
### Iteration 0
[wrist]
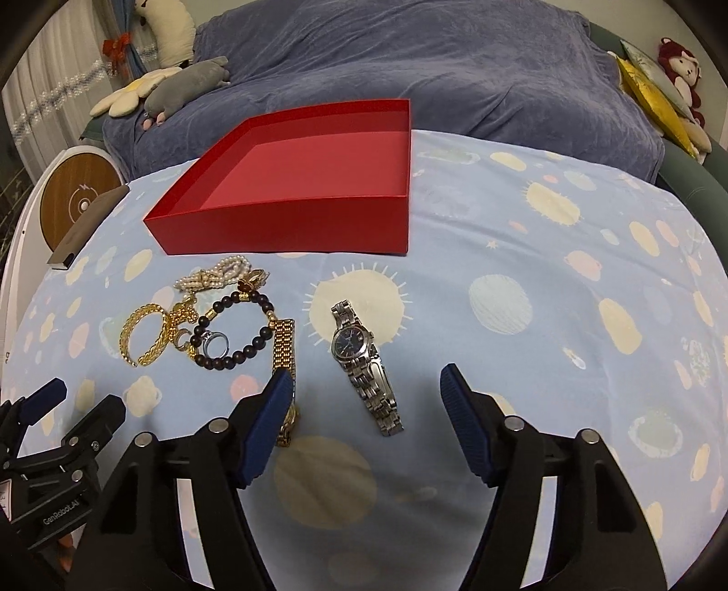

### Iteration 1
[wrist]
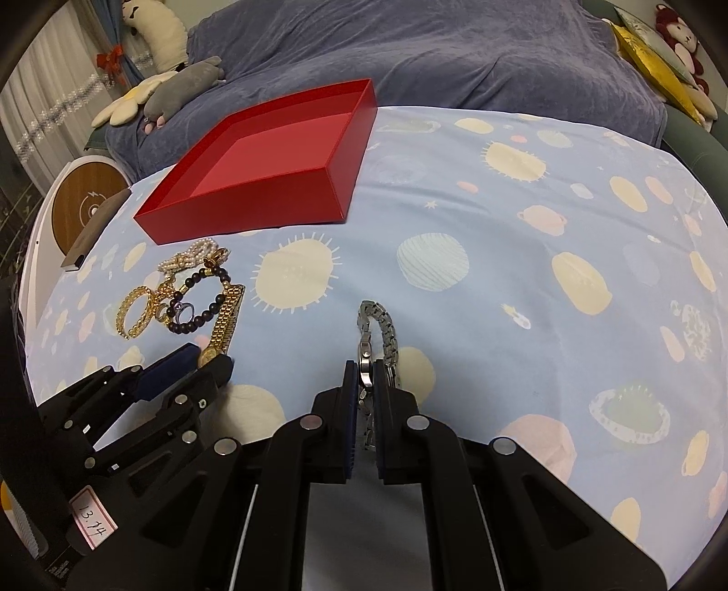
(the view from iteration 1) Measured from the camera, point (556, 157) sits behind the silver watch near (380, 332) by 7 cm.
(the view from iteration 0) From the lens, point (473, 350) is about 15 cm away.

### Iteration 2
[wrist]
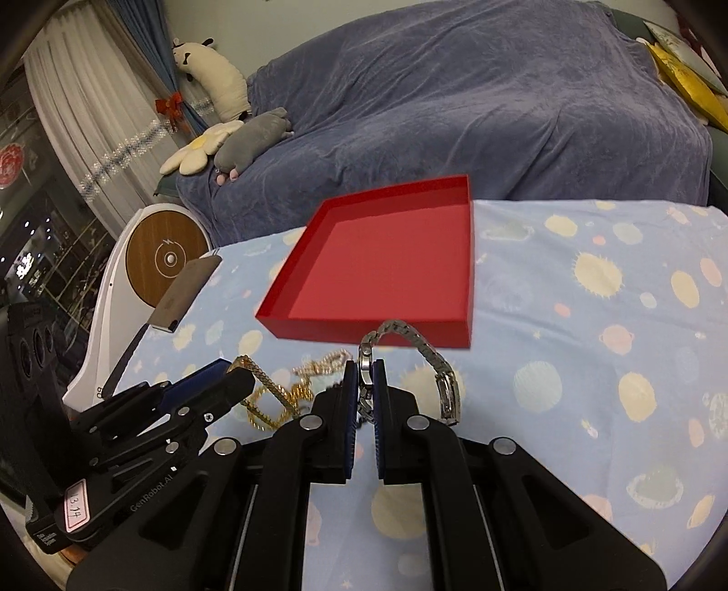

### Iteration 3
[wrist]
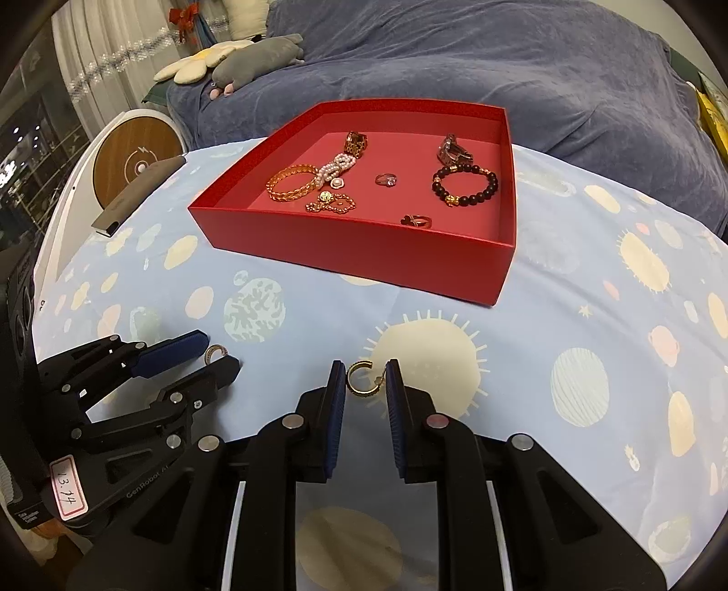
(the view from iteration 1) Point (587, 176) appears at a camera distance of 19 cm.
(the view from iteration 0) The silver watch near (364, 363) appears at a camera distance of 15 cm.
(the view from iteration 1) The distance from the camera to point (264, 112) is 34 cm.
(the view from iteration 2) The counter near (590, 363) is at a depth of 18 cm.
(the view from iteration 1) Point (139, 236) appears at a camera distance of 29 cm.
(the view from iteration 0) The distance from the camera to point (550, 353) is 14 cm.
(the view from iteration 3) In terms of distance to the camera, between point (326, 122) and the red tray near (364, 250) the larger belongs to point (326, 122).
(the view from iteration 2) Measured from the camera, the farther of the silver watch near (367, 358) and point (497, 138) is point (497, 138).
